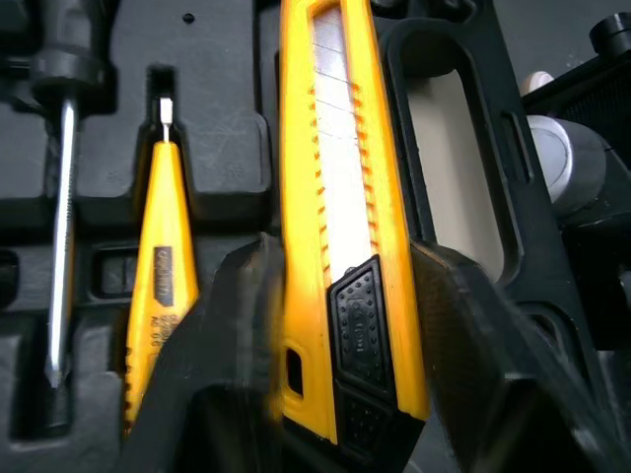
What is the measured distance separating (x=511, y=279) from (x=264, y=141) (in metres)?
0.088

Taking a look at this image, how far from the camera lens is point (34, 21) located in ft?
0.347

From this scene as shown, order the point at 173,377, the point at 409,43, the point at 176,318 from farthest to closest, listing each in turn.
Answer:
the point at 409,43, the point at 176,318, the point at 173,377

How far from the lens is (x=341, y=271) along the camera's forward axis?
3.47 inches

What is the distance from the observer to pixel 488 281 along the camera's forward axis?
70 mm

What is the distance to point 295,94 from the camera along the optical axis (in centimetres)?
10.4

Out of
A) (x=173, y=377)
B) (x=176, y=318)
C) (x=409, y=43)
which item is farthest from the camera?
(x=409, y=43)

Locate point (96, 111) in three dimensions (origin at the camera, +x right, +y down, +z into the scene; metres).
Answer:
(-0.060, -0.034, 0.104)

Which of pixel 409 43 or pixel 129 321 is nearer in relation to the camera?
pixel 129 321

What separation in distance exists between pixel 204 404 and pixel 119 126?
3.23 inches

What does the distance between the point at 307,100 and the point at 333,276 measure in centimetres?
4.8

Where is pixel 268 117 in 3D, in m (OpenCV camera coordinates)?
(-0.014, -0.035, 0.115)

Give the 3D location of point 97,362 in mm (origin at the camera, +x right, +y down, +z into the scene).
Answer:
(-50, 29, 88)

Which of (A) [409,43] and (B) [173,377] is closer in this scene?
(B) [173,377]

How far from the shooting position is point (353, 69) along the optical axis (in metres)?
0.107

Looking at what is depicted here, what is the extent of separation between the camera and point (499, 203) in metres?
0.133

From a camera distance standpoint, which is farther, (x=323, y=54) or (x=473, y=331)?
(x=323, y=54)

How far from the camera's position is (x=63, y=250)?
9.3 centimetres

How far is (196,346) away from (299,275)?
33 millimetres

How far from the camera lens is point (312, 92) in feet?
0.341

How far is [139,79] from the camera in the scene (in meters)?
0.109

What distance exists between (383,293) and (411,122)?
2.64 inches
